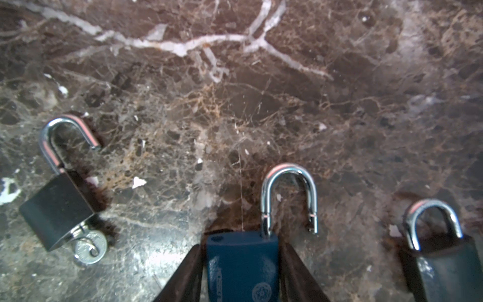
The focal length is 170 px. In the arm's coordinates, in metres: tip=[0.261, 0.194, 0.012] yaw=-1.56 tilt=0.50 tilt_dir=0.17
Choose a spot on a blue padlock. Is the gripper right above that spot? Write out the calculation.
Blue padlock: pixel (241, 263)
Going straight down, the gripper lands at: (237, 253)
Offset right in the picture ≈ 0.003 m
Offset up in the picture ≈ 0.003 m
Picture right, in the arm's axes = (cos(yaw), sin(yaw)) = (cos(-1.56), sin(-1.56)) = (0.011, -1.000)
Picture up, in the arm's axes = (-sin(yaw), cos(yaw)) = (1.000, 0.011)
Move = offset right × picture right + offset up × picture up = 0.003 × (0.011, -1.000) + 0.003 × (1.000, 0.011) = (0.003, -0.003) m
New position = tip + move = (0.261, 0.194) + (0.003, -0.003) = (0.264, 0.191) m
Length of the move = √(0.003² + (-0.003)²) = 0.004 m
Lined up (within 0.02 m)? 0.004 < 0.02, so yes
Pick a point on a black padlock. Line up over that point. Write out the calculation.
Black padlock: pixel (56, 211)
Going straight down, the gripper lands at: (237, 253)
Offset right in the picture ≈ -0.096 m
Offset up in the picture ≈ 0.023 m
Picture right, in the arm's axes = (cos(yaw), sin(yaw)) = (cos(-1.56), sin(-1.56)) = (0.011, -1.000)
Picture up, in the arm's axes = (-sin(yaw), cos(yaw)) = (1.000, 0.011)
Move = offset right × picture right + offset up × picture up = -0.096 × (0.011, -1.000) + 0.023 × (1.000, 0.011) = (0.022, 0.096) m
New position = tip + move = (0.261, 0.194) + (0.022, 0.096) = (0.283, 0.290) m
Length of the move = √(0.022² + 0.096²) = 0.098 m
Already lined up (within 0.02 m)? 0.098 ≥ 0.02, so no
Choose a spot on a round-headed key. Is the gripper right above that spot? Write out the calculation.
Round-headed key: pixel (90, 247)
Going straight down, the gripper lands at: (237, 253)
Offset right in the picture ≈ -0.082 m
Offset up in the picture ≈ 0.004 m
Picture right, in the arm's axes = (cos(yaw), sin(yaw)) = (cos(-1.56), sin(-1.56)) = (0.011, -1.000)
Picture up, in the arm's axes = (-sin(yaw), cos(yaw)) = (1.000, 0.011)
Move = offset right × picture right + offset up × picture up = -0.082 × (0.011, -1.000) + 0.004 × (1.000, 0.011) = (0.003, 0.082) m
New position = tip + move = (0.261, 0.194) + (0.003, 0.082) = (0.264, 0.276) m
Length of the move = √(0.003² + 0.082²) = 0.082 m
Lined up (within 0.02 m)? 0.082 ≥ 0.02, so no
